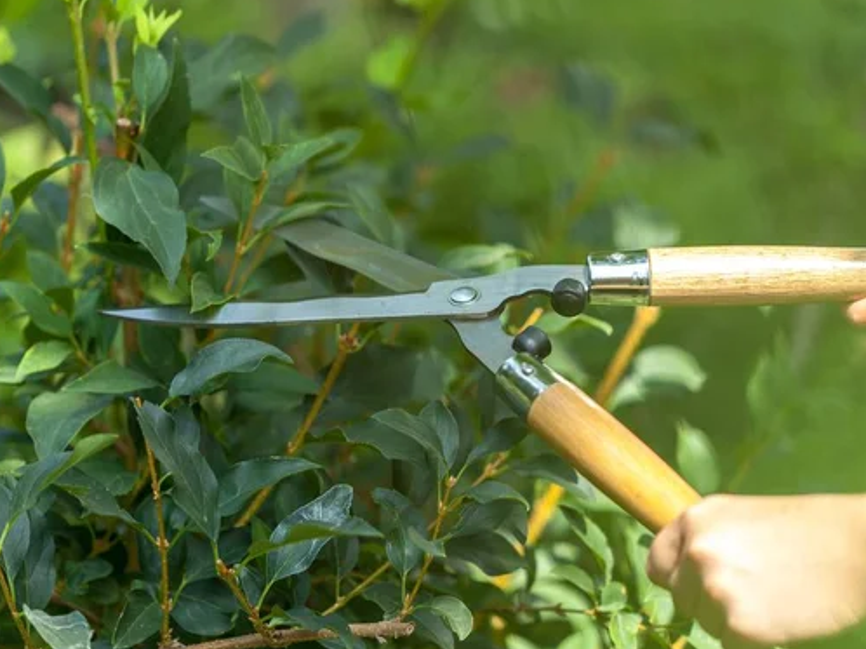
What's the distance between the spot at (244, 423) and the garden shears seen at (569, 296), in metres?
0.245 metres
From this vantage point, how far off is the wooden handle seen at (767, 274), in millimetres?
1091 millimetres
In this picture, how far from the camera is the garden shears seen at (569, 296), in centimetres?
110.0 centimetres
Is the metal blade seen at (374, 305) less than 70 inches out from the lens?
yes
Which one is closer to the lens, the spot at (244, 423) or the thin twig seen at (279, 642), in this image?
the thin twig seen at (279, 642)
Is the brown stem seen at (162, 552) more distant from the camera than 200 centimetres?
no
